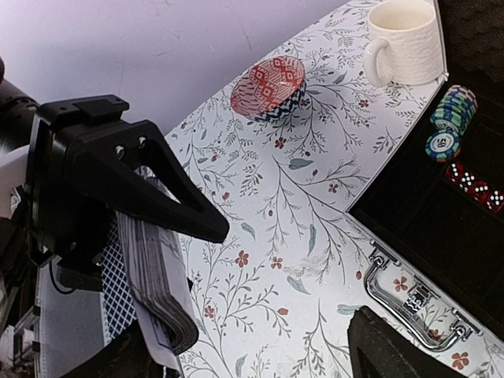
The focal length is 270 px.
### Printing this photo line by line beginning at the top, would the metal handle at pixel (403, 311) start printing earlier than the cream mug?
A: no B: yes
A

### If this photo were printed mirror-reversed across a two-page spread, which page would the metal handle be on, left or right?
A: left B: right
A

### Holding the cream mug still, which way must the gripper be shifted, left or right as the camera sees it, to end up at the cream mug?
A: left B: right
B

### If this image were split down the middle into two tiles, which tile would hold the cream mug, right or left?
A: left B: right
B

